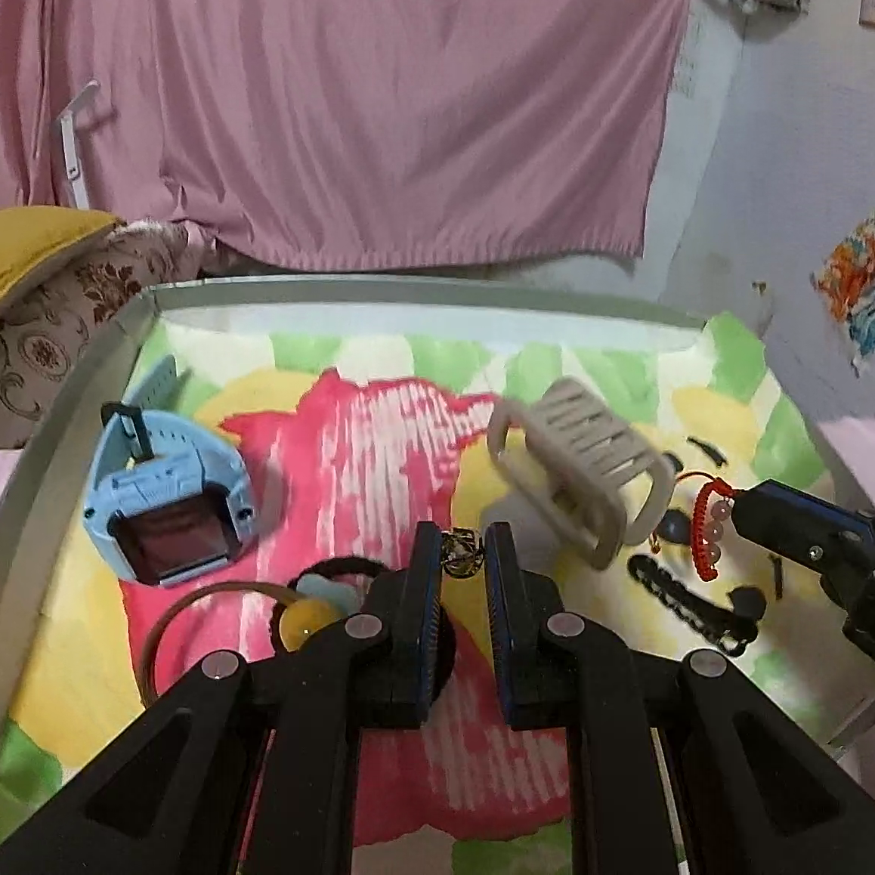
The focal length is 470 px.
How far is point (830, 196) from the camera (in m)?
0.735
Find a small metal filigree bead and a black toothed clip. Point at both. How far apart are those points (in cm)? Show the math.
Small metal filigree bead: pixel (463, 552), depth ≈ 12.7 cm
Black toothed clip: pixel (688, 607), depth ≈ 14.4 cm
Gap across the image ≈ 8.7 cm
Depth gap = 14.4 - 12.7 = 1.7 cm
Straight-line distance = √(gap across the image² + depth gap²) = √(8.7² + 1.7²) = 8.9 cm
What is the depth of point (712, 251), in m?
1.180
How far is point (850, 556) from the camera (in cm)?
9.7
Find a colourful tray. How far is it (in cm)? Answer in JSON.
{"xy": [91, 377], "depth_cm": 15.5}
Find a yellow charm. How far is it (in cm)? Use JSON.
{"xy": [310, 611], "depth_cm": 10.9}
